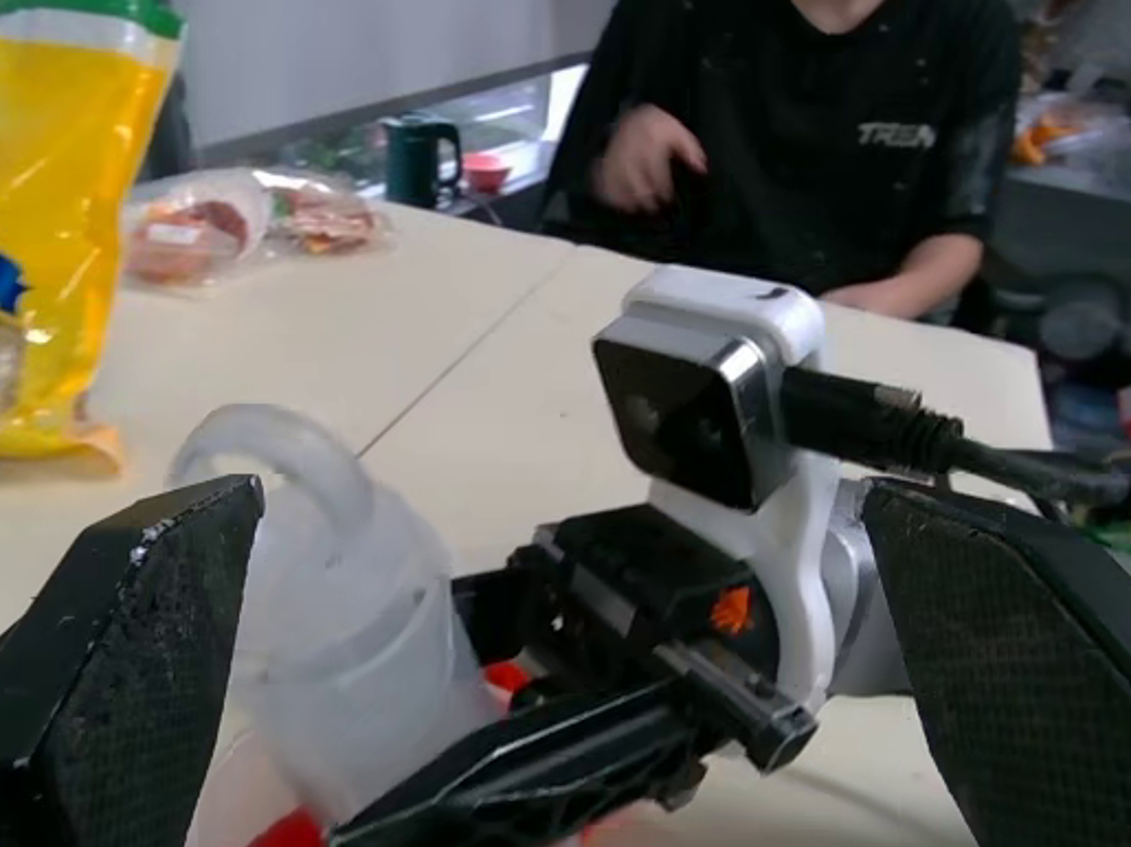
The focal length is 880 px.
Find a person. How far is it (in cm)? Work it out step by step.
Position in the image: (831, 86)
Endpoints: (597, 44), (1010, 141)
Size in pixels = √((1010 - 597)² + (141 - 44)²) = 424 px
Actual size ≈ 46.3 cm
Depth = focal length · actual size / size in pixels = 880 · 46.3 / 424 = 96.1 cm
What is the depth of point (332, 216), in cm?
72.8
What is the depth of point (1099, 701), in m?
0.063
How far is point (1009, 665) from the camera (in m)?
0.073
